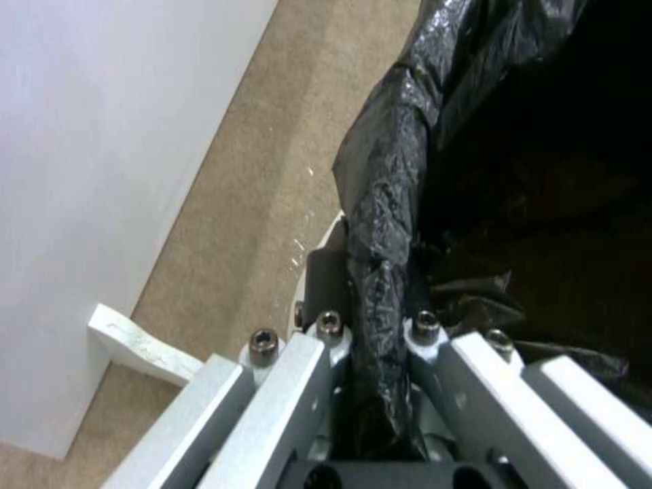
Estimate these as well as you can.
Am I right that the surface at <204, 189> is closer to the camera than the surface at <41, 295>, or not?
nope

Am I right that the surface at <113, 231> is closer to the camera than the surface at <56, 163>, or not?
nope

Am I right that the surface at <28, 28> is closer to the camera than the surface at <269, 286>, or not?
yep

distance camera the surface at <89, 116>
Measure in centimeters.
About 30.7 cm.

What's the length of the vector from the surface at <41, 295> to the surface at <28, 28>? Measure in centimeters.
16.9 cm

